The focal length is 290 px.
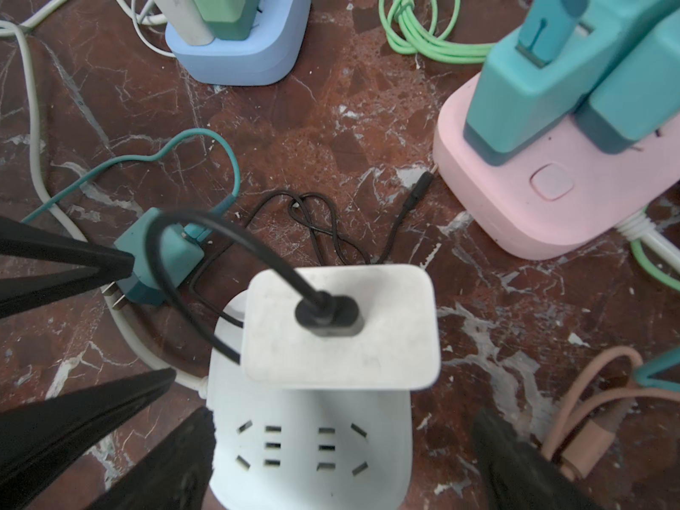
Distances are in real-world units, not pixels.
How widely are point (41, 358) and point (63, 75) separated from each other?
0.819 ft

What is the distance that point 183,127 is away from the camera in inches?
9.09

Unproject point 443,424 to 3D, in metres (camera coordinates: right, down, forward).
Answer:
(0.053, 0.081, 0.146)

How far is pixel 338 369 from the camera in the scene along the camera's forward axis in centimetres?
7.6

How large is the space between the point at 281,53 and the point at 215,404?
8.41 inches

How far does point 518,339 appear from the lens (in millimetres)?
149

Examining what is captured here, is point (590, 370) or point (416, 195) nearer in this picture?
point (590, 370)

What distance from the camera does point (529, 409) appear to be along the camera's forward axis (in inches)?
5.53

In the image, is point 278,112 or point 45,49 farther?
point 45,49

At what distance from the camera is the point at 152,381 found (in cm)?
11.8

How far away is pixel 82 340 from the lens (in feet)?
0.654

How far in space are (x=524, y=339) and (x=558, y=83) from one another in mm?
110

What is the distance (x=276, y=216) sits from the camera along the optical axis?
7.65 inches

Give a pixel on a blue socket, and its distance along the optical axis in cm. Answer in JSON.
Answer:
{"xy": [242, 58], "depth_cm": 20.0}

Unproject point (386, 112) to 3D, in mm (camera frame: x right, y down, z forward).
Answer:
(32, -92, 198)

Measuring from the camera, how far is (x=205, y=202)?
0.209 metres

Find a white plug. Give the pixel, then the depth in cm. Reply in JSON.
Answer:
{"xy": [393, 340], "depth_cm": 7.8}

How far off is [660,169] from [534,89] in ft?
0.273

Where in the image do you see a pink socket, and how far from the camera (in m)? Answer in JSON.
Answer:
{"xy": [582, 199], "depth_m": 0.131}

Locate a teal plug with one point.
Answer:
[140, 242]

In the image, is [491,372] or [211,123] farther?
[211,123]

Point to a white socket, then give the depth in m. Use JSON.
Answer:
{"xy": [309, 472], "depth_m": 0.124}
